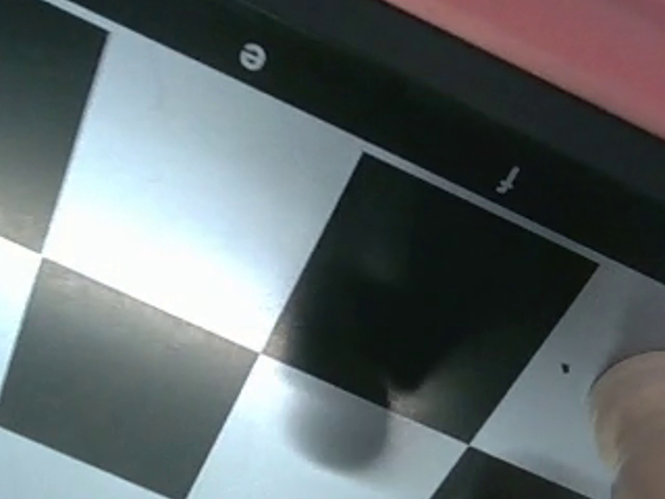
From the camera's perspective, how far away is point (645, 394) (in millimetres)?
99

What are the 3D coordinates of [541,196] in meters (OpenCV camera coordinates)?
(0.024, -0.006, 0.096)

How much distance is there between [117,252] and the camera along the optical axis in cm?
10.6

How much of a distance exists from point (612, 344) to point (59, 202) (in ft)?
0.238

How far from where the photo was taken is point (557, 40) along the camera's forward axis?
0.303ft

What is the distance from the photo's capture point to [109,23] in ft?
0.305

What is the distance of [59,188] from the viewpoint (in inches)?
4.03

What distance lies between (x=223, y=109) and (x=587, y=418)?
0.205 ft

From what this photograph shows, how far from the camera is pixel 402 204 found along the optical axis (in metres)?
0.099

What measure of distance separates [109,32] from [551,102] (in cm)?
5.1

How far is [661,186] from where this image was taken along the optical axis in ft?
0.311

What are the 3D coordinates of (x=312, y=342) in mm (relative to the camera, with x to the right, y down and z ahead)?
(-3, 12, 108)

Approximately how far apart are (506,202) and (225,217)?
3.4 cm

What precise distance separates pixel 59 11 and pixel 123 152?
0.058 feet

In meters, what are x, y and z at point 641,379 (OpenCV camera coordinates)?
(0.038, 0.016, 0.101)

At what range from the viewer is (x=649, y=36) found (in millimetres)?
98

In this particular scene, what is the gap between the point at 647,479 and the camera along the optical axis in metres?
0.088

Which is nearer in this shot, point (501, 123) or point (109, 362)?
point (501, 123)

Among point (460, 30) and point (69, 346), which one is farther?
point (69, 346)

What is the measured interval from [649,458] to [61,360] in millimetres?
78
